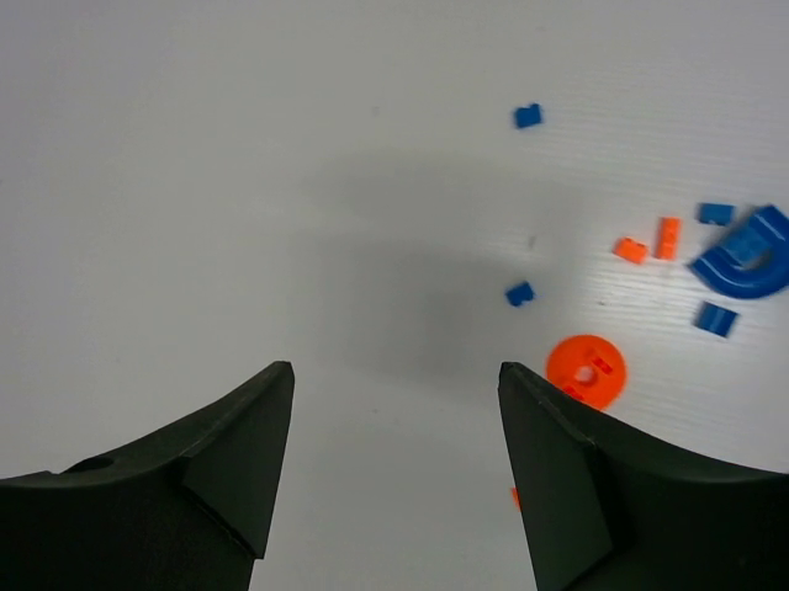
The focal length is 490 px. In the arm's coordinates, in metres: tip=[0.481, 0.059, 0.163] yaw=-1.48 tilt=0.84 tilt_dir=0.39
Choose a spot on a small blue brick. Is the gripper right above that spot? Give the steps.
Small blue brick: pixel (518, 293)
Spot straight below the gripper: (482, 317)
Gap right in the image ~ 0.024 m
Gap up in the image ~ 0.016 m
Image right, in the arm's axes = (cos(yaw), sin(yaw)) = (cos(-1.48), sin(-1.48)) = (0.091, -0.996)
Image up, in the arm's axes = (-sin(yaw), cos(yaw)) = (0.996, 0.091)
Move = gap right * image right + gap up * image up = 0.024 * (0.091, -0.996) + 0.016 * (0.996, 0.091) = (0.018, -0.022) m
Goal = tip + move = (0.481, 0.059) + (0.018, -0.022) = (0.499, 0.037) m
Length of the move = sqrt(0.018**2 + (-0.022)**2) = 0.028 m
Lined up (within 0.02 m)? 0.028 >= 0.02, so no
